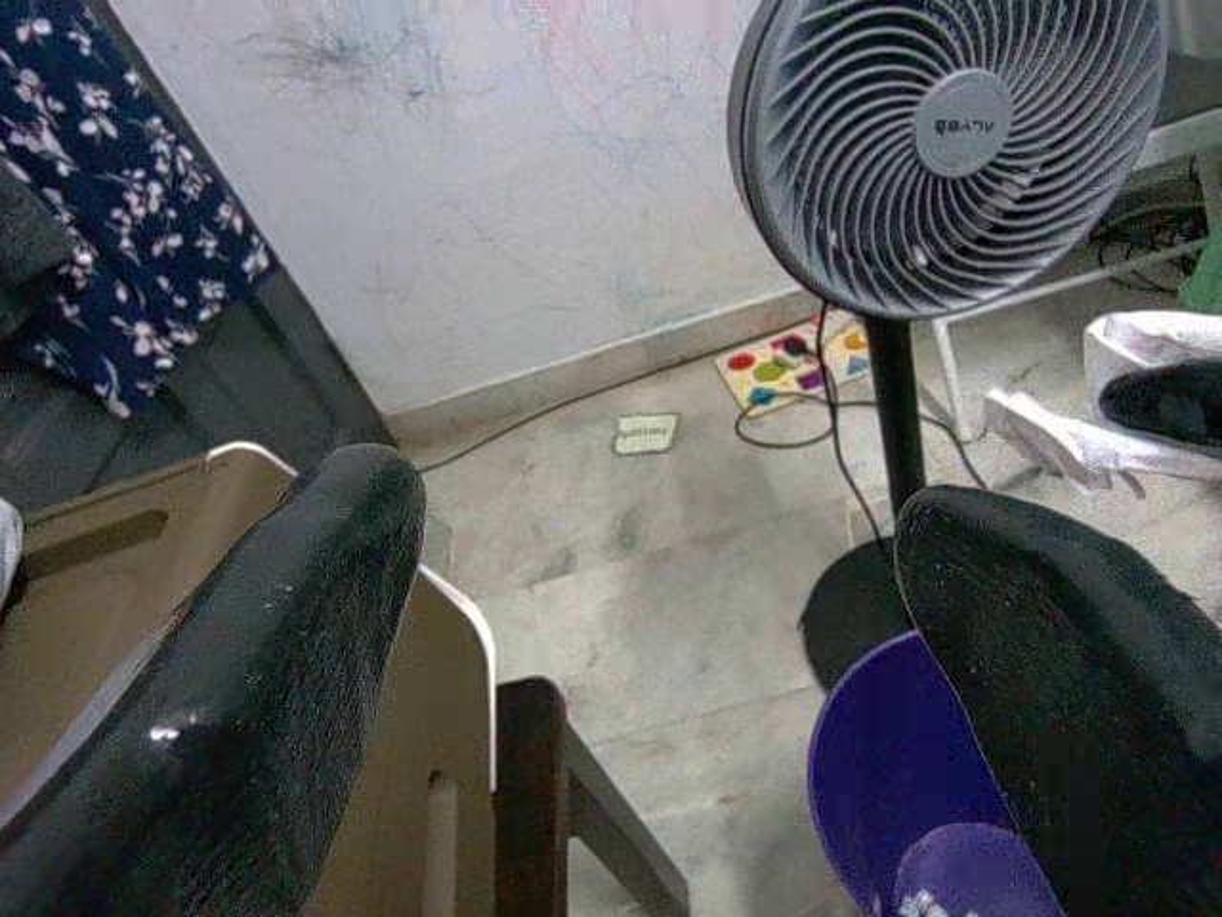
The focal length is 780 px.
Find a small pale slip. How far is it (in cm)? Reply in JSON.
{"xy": [644, 434], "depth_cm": 136.4}
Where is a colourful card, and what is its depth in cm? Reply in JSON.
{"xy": [787, 363], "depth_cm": 138.8}
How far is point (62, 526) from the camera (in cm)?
39.0
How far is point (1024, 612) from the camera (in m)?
0.076
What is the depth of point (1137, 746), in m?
0.062
